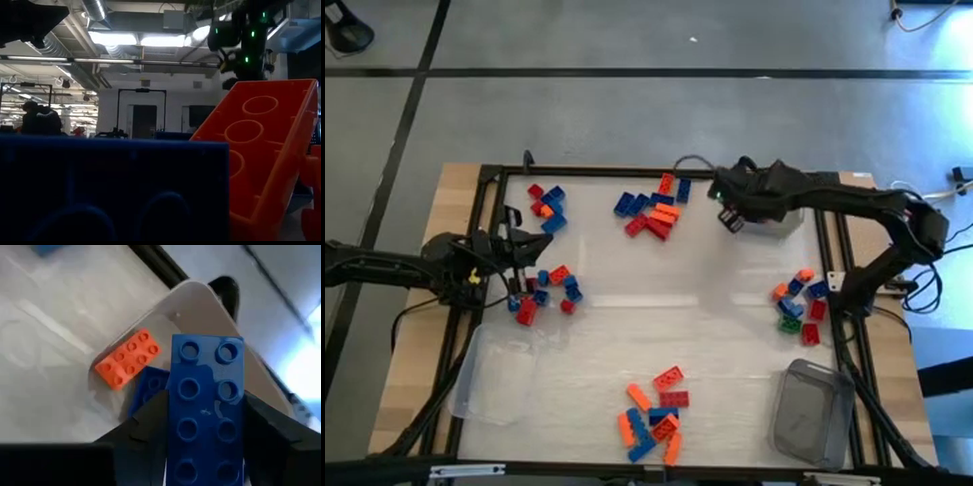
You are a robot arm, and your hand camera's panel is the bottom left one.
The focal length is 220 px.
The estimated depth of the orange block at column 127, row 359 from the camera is 20.9cm.
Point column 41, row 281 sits 21.4cm from the camera.
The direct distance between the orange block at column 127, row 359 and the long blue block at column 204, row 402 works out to 13.1cm.
